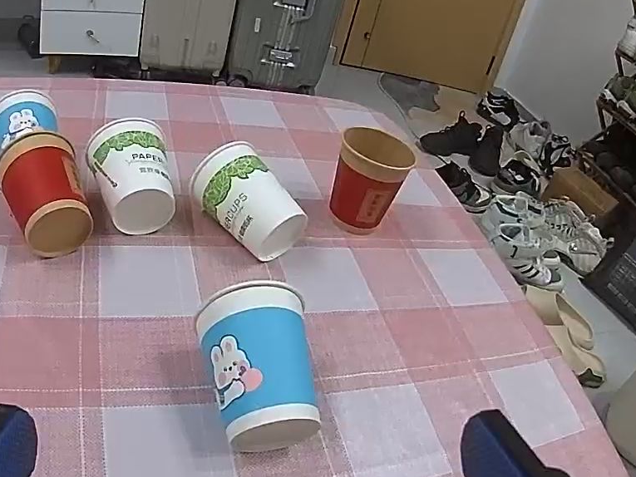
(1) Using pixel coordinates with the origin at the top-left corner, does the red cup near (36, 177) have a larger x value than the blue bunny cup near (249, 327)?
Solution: no
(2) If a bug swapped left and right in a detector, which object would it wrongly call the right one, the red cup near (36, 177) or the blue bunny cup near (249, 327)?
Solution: the red cup
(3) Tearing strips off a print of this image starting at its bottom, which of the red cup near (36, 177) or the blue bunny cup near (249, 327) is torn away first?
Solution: the blue bunny cup
